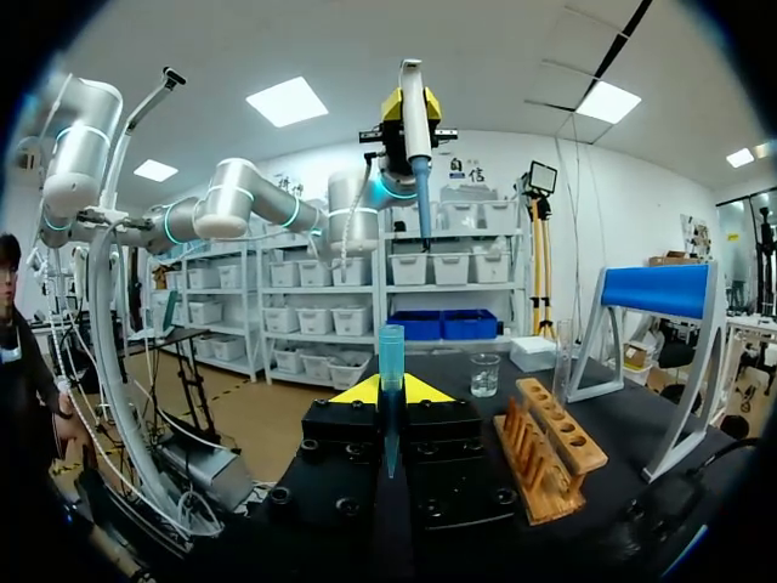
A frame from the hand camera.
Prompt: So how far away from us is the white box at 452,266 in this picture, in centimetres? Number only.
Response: 184.6

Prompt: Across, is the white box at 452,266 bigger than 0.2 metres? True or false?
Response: true

